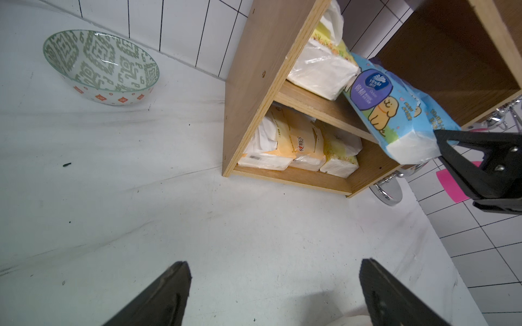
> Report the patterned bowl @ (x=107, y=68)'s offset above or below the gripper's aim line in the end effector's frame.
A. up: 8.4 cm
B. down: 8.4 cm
A. up: 8.4 cm
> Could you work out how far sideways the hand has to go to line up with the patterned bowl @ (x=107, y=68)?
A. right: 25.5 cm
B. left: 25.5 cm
B. left: 25.5 cm
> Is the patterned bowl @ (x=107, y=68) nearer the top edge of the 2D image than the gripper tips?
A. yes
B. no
A. yes
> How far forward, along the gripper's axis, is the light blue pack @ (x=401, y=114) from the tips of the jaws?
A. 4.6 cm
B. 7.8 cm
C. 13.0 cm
C. 13.0 cm
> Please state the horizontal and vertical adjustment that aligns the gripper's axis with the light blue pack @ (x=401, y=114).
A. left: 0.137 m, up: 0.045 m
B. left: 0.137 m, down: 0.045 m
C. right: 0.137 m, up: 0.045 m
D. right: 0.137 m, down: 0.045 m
C. right: 0.137 m, up: 0.045 m
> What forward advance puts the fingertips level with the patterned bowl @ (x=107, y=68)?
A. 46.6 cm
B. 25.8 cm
B. 25.8 cm
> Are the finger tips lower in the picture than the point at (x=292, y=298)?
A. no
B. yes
A. no
